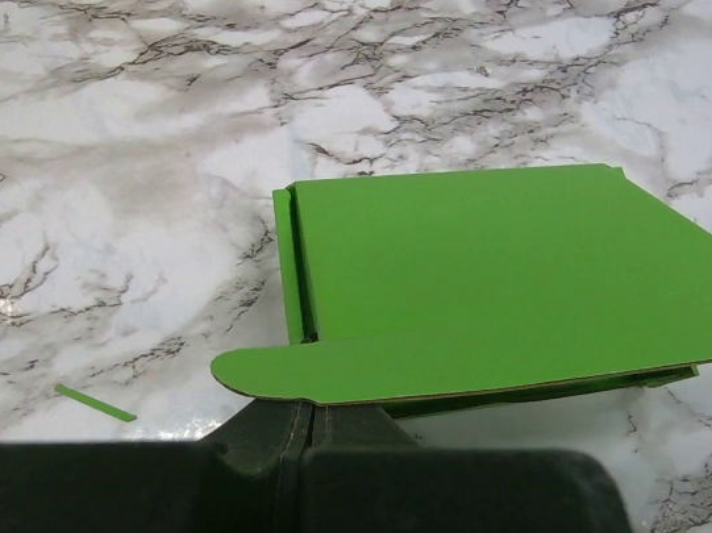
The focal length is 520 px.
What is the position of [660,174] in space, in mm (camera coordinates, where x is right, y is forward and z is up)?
(137, 235, 41)

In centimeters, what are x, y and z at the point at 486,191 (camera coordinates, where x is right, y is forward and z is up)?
(4.3, 17.1, 2.4)

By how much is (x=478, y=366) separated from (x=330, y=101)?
0.157m

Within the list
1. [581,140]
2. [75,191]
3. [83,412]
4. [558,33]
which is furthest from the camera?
[558,33]

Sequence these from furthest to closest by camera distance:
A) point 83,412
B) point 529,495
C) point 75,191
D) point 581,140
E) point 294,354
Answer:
point 581,140 → point 75,191 → point 83,412 → point 294,354 → point 529,495

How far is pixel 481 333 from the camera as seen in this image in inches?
4.43

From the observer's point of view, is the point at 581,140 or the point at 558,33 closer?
the point at 581,140

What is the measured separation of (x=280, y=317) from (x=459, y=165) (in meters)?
0.101

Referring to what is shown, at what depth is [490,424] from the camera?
17.7cm

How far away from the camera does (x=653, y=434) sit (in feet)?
0.600

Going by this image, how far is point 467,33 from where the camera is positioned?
0.840 feet

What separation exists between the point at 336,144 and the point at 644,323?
0.140 metres

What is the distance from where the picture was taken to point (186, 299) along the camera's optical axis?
0.593 feet

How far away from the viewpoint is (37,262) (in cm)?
17.9

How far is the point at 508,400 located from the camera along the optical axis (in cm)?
17.9

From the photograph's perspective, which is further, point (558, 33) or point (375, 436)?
point (558, 33)

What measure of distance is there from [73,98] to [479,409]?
0.659 feet

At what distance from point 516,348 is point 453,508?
0.083 meters

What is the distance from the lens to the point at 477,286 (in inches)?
5.22

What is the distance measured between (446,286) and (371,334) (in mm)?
26

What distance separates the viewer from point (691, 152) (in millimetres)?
243

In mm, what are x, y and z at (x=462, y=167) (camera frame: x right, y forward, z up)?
(45, 222, 42)

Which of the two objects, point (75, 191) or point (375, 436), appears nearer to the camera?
point (375, 436)
